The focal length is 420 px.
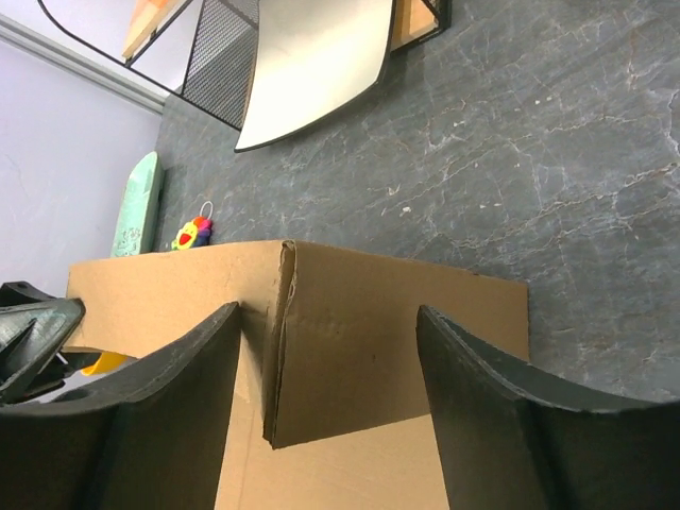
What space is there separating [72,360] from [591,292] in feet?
1.256

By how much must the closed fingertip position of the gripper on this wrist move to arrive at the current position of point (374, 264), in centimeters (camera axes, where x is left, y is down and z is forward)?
(-1.5, -1.8, 0.5)

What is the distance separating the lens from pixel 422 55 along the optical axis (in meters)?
0.361

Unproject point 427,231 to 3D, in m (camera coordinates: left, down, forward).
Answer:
(-0.067, -0.019, 0.314)

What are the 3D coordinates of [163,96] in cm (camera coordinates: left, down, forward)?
(36.4, -33.3, 85.9)

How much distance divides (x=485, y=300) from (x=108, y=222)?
0.777 meters

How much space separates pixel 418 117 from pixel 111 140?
69.8cm

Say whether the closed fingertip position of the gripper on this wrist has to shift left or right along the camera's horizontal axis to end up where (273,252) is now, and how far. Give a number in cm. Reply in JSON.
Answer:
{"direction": "left", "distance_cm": 1.9}

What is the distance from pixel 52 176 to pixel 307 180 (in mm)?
566

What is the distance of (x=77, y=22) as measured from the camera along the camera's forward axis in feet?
2.246

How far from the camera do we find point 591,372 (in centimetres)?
21.9

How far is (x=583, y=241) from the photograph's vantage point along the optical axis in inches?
9.31

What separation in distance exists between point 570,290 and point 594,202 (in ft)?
0.174

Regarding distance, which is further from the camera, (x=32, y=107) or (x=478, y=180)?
(x=32, y=107)

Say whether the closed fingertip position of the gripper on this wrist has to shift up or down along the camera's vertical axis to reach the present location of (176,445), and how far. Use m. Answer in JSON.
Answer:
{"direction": "down", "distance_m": 0.018}

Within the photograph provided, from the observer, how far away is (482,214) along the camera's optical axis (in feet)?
0.935

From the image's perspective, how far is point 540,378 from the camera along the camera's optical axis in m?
0.083

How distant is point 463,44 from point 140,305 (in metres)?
0.306

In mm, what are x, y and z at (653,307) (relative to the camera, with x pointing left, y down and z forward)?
(-159, 26, 207)

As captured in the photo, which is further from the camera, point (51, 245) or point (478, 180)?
point (51, 245)

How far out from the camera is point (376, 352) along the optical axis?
151mm

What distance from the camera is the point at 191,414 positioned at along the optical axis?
9.2cm

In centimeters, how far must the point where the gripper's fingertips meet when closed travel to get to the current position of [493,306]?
10.9

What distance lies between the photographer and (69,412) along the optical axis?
55 mm

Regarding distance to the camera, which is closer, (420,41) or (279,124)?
(420,41)

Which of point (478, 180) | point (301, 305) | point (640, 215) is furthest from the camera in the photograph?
point (478, 180)

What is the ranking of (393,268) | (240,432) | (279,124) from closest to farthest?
(393,268) → (240,432) → (279,124)
